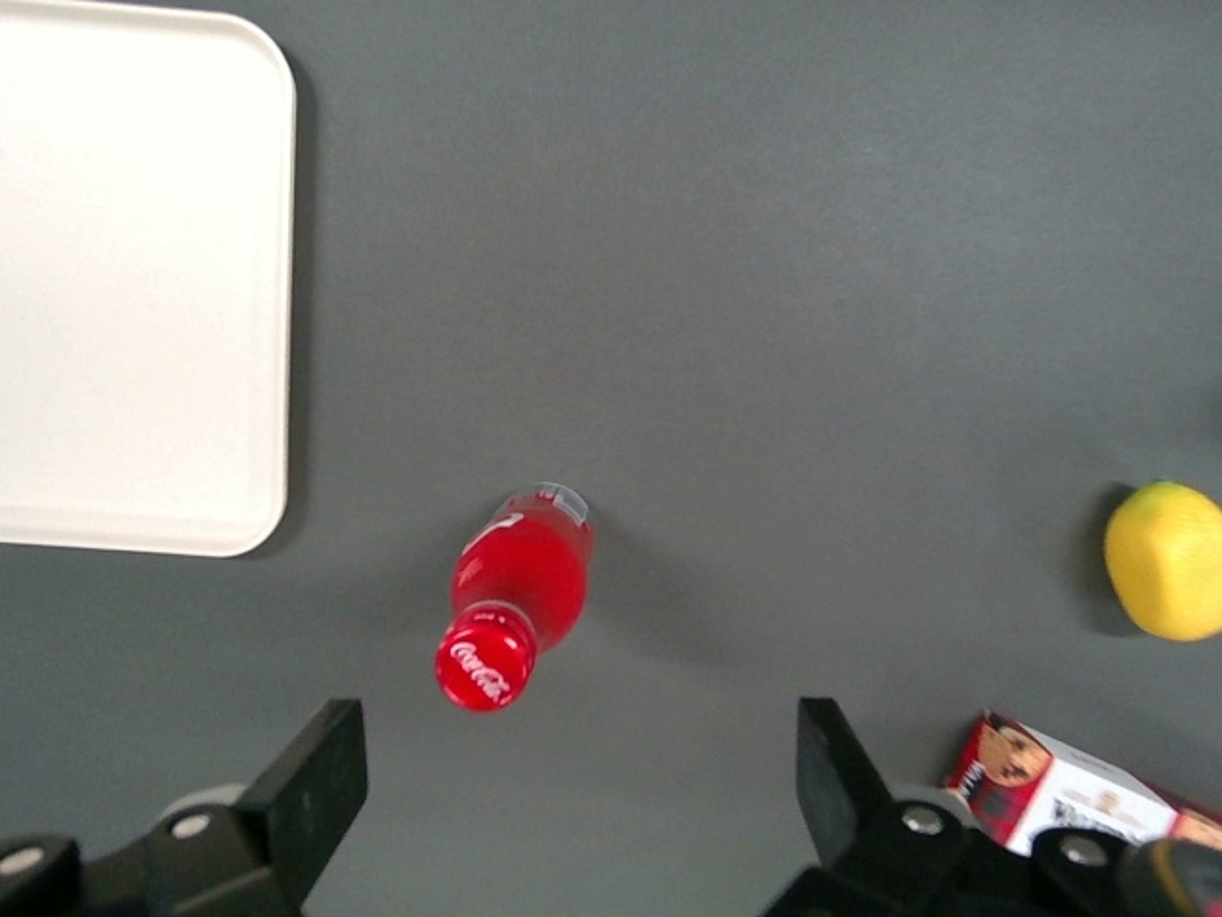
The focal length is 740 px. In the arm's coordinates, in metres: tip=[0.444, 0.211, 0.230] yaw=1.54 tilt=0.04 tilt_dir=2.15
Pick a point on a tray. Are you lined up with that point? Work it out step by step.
Tray: at (132, 285)
Spot straight below the gripper: (588, 538)
Offset right in the image ≈ -0.232 m
Offset up in the image ≈ 0.122 m
Image right, in the arm's axes = (cos(yaw), sin(yaw)) = (cos(1.54), sin(1.54)) = (0.031, 1.000)
Image up, in the arm's axes = (-sin(yaw), cos(yaw)) = (-1.000, 0.031)
Move = offset right * image right + offset up * image up = -0.232 * (0.031, 1.000) + 0.122 * (-1.000, 0.031) = (-0.129, -0.228) m
Target = tip + move = (0.444, 0.211) + (-0.129, -0.228) = (0.315, -0.017) m
Distance to move = sqrt((-0.129)^2 + (-0.228)^2) = 0.262 m
Lined up (within 0.02 m)? 0.262 >= 0.02, so no
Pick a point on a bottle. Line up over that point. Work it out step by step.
Bottle: at (512, 602)
Spot straight below the gripper: (588, 538)
Offset right in the image ≈ -0.024 m
Offset up in the image ≈ -0.004 m
Image right, in the arm's axes = (cos(yaw), sin(yaw)) = (cos(1.54), sin(1.54)) = (0.031, 1.000)
Image up, in the arm's axes = (-sin(yaw), cos(yaw)) = (-1.000, 0.031)
Move = offset right * image right + offset up * image up = -0.024 * (0.031, 1.000) + (-0.004) * (-1.000, 0.031) = (0.003, -0.024) m
Target = tip + move = (0.444, 0.211) + (0.003, -0.024) = (0.447, 0.187) m
Distance to move = sqrt(0.003^2 + (-0.024)^2) = 0.024 m
Lined up already (within 0.02 m)? 0.024 >= 0.02, so no
